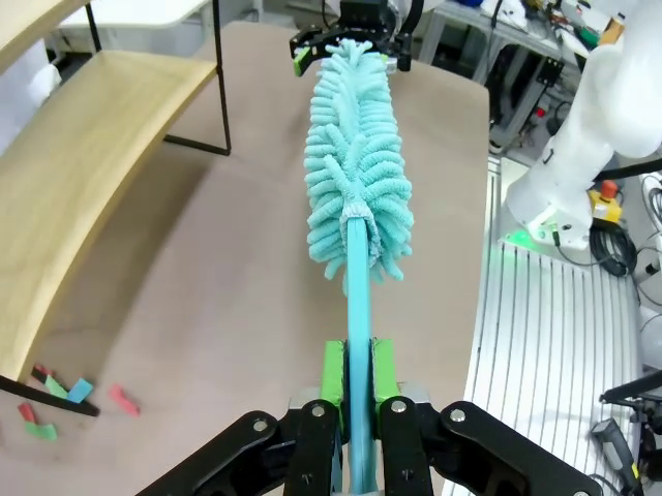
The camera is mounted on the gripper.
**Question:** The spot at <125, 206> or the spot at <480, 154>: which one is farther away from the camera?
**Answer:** the spot at <480, 154>

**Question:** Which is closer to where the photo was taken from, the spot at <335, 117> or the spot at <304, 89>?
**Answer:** the spot at <335, 117>

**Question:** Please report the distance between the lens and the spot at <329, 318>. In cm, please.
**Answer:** 43.3 cm

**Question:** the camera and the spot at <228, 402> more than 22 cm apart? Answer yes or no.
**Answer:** yes

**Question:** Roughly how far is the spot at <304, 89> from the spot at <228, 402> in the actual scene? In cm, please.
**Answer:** 52.4 cm

